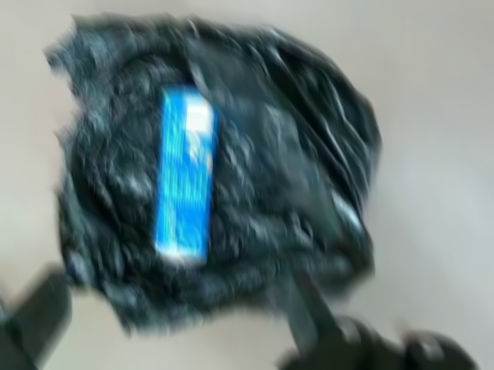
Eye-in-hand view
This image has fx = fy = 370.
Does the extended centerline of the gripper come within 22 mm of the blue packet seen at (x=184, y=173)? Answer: yes
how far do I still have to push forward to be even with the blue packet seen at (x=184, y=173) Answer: ~227 mm
